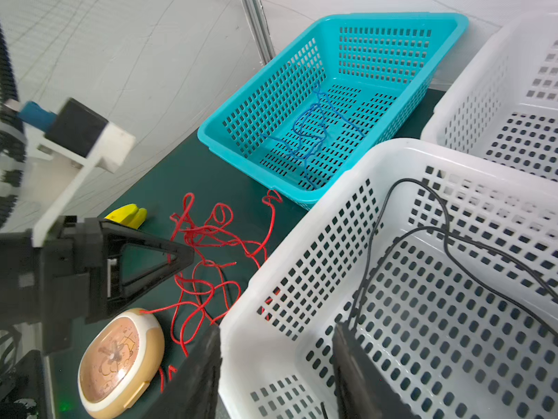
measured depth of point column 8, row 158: 14.2 centimeters
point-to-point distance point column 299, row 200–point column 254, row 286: 9.2 centimeters
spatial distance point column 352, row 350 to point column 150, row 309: 36.1 centimeters
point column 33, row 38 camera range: 37.3 centimeters
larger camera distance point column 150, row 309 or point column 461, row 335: point column 150, row 309
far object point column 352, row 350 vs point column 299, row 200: point column 299, row 200
